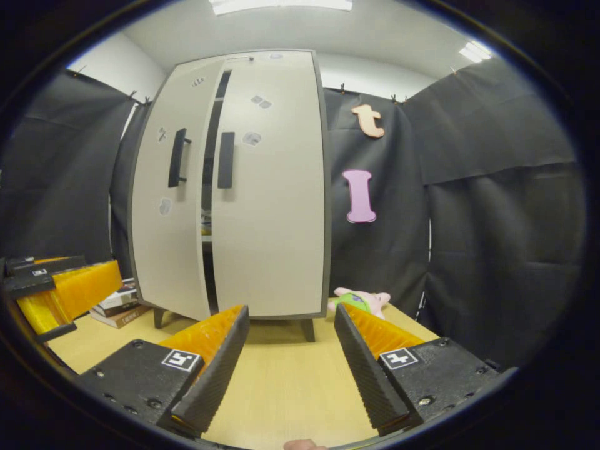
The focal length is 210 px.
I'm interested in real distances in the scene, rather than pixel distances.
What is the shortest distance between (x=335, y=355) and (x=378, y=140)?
1.160 meters

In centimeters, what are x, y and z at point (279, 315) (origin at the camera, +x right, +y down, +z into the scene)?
(-4.5, 24.2, 42.7)

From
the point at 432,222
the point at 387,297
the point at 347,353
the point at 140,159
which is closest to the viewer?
the point at 347,353

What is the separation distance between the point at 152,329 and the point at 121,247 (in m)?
0.722

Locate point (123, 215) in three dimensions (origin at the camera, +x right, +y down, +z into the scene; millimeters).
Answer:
(-969, -67, 780)

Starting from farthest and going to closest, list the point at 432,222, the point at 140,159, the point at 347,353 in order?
the point at 432,222, the point at 140,159, the point at 347,353

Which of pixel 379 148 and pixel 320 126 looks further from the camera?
pixel 379 148

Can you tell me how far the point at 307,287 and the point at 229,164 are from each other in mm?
350

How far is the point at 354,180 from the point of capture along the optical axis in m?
0.969

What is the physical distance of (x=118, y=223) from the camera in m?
0.776

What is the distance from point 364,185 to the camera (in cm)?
97.0

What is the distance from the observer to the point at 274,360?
373mm

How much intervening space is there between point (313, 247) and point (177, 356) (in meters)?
0.391

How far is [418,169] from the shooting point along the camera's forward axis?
0.984 metres

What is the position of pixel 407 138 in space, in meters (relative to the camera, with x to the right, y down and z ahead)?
(0.673, -0.604, 0.994)

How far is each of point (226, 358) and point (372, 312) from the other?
62.1 cm

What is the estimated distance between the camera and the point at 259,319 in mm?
419

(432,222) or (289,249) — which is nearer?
(289,249)

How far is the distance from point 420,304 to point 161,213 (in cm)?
137.6

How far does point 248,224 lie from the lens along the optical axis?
0.409 metres

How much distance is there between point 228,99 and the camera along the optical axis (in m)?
0.384

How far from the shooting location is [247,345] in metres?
0.428

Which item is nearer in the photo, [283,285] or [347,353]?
[347,353]
